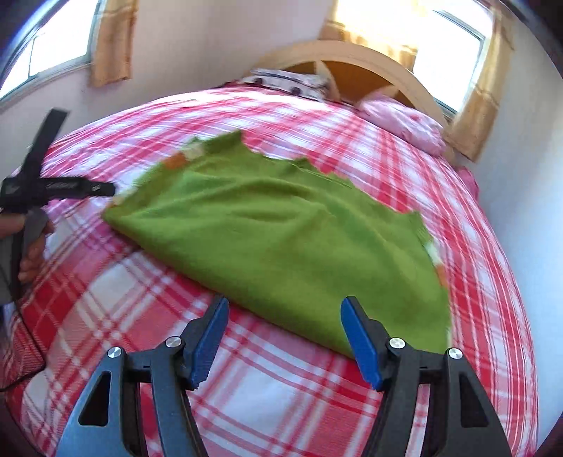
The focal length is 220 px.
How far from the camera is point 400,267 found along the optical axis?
8.77 inches

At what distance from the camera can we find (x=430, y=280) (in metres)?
0.21

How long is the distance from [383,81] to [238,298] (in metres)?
1.73

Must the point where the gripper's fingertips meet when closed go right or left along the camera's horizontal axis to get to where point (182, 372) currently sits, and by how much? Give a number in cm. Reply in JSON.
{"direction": "left", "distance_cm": 3.6}

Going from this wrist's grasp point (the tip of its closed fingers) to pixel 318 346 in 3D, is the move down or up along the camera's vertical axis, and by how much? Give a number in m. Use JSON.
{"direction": "down", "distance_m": 0.046}

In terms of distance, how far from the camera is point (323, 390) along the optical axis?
0.13 meters

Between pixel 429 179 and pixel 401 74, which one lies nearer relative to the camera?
pixel 429 179

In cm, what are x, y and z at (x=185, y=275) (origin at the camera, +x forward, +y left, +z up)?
(17.0, 8.4, -2.8)

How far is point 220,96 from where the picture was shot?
796 mm

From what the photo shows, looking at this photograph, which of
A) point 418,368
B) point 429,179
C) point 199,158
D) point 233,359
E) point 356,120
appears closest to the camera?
point 418,368

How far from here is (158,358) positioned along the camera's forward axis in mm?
60

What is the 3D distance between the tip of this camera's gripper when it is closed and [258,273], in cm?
4.9

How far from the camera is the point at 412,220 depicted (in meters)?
0.30

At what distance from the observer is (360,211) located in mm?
302

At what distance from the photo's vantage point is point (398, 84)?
3.565ft

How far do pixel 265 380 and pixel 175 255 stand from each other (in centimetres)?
12.3

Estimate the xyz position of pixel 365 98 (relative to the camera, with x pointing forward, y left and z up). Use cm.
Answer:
(127.8, -61.1, 107.2)

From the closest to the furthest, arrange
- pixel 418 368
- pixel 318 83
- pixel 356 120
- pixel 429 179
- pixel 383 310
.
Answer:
pixel 418 368
pixel 383 310
pixel 429 179
pixel 356 120
pixel 318 83

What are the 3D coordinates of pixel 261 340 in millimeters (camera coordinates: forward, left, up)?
(152, 17, -75)

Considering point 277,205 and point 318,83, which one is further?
point 318,83

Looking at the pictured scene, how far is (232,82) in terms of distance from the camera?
1.44m

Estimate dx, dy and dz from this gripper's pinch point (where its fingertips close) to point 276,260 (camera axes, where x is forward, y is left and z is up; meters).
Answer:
(0.059, 0.007, 0.021)

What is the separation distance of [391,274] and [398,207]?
20.4 centimetres

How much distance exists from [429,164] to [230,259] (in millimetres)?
955

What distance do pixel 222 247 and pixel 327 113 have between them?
37.96 inches

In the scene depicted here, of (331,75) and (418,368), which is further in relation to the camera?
(331,75)

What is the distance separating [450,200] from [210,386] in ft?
2.32
